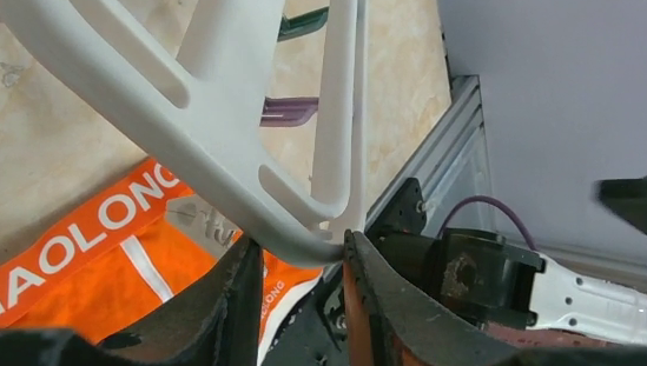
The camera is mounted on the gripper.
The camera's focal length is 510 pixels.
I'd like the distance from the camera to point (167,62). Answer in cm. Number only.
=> 10.9
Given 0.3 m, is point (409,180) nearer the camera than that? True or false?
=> false
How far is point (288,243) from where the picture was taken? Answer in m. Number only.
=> 0.135
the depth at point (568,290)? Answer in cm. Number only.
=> 43.7
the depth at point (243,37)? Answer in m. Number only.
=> 0.139
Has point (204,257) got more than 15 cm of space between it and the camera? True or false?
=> true
